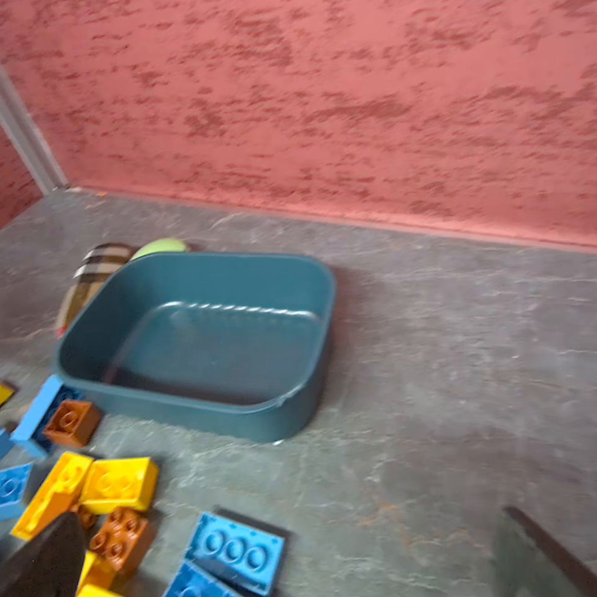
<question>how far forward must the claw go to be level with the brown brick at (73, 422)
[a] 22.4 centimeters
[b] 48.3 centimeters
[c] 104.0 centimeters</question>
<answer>a</answer>
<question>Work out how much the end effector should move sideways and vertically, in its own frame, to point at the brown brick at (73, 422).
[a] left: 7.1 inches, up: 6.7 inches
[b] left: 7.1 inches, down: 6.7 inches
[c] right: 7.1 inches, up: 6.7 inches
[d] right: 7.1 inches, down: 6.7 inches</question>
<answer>b</answer>
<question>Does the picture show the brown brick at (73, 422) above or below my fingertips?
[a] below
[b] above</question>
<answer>b</answer>
